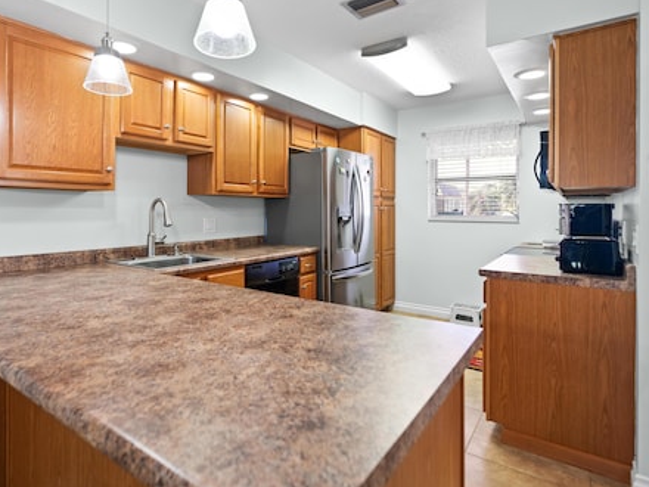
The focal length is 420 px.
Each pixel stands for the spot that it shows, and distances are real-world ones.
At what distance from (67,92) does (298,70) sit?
1831mm

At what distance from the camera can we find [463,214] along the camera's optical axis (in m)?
4.81

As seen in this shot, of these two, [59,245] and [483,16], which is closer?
[59,245]

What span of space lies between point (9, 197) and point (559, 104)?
2.77 metres

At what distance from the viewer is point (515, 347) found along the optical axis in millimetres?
2272

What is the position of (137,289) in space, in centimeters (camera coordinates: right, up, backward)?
(-70, -17, -150)

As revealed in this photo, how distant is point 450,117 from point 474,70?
3.66 ft

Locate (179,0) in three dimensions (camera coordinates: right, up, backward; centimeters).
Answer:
(-83, 137, -223)

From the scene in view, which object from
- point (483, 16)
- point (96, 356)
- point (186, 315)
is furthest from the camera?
point (483, 16)

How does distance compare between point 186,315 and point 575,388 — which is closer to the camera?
point 186,315

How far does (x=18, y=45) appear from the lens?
174 centimetres

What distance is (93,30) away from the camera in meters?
1.88

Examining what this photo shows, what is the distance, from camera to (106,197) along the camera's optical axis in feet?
8.11

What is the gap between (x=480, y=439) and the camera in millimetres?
2410

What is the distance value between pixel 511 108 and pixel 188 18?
3452 mm

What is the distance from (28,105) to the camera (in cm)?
178

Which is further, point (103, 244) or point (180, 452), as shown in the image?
point (103, 244)

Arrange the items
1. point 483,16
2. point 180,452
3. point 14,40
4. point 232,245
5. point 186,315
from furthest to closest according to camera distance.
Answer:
point 232,245
point 483,16
point 14,40
point 186,315
point 180,452

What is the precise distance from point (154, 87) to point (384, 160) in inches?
117

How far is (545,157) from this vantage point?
3.62 meters

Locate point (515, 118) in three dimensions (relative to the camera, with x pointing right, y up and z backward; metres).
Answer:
(1.90, 1.27, -4.46)

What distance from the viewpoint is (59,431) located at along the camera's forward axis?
45.8 inches

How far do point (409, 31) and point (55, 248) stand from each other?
2.63m
